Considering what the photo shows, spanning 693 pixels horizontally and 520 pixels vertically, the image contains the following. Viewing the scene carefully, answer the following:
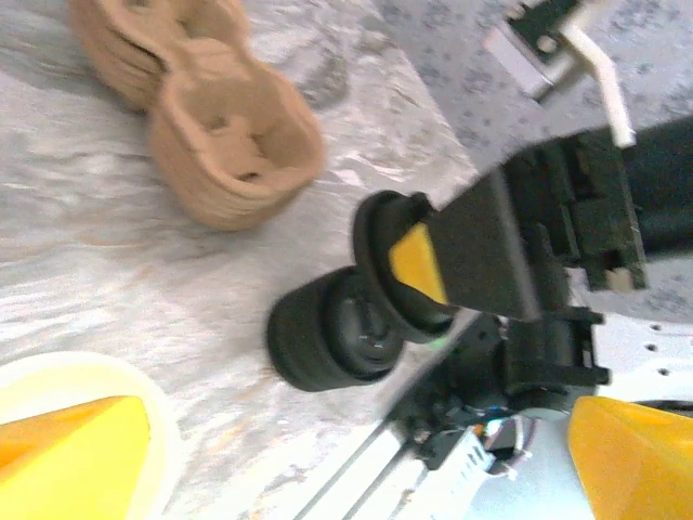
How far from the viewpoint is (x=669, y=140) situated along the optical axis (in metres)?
0.158

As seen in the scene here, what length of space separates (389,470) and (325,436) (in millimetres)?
71

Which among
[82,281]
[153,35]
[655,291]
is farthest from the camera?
[655,291]

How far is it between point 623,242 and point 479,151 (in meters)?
0.564

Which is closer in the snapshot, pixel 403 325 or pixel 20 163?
pixel 403 325

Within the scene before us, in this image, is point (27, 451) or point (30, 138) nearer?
point (27, 451)

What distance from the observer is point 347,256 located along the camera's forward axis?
1.385 feet

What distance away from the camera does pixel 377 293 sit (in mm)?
208

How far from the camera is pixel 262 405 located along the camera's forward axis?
12.82 inches

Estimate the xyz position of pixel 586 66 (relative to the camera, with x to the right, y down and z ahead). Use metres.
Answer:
(0.095, -0.078, 0.170)

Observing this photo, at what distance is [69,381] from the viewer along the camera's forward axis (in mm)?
262

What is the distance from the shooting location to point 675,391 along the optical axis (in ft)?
0.984

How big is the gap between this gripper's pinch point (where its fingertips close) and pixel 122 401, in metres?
0.049

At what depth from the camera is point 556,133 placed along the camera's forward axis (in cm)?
59.0

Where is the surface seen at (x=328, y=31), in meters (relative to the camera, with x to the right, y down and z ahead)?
(-0.029, -0.284, 0.525)

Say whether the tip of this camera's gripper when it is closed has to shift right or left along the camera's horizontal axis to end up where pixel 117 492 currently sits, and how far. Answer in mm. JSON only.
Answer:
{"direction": "left", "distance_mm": 48}

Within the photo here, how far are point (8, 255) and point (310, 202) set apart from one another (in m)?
0.240

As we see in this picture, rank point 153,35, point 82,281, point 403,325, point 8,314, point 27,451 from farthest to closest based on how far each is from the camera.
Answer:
1. point 153,35
2. point 82,281
3. point 8,314
4. point 403,325
5. point 27,451

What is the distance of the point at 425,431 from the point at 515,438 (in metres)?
0.144

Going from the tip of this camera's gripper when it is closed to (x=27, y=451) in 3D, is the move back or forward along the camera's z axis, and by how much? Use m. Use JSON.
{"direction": "back", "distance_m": 0.025}

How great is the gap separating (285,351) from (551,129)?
49.6cm

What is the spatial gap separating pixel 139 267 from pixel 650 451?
0.316m

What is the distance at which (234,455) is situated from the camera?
0.302 meters

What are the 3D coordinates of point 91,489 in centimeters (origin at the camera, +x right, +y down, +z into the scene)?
(-4.7, 4.1, 7.6)

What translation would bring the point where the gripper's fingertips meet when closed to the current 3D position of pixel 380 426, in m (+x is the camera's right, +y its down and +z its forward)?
(0.024, 0.113, 0.286)

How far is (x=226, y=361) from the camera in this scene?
0.322 metres

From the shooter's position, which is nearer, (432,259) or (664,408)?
(432,259)
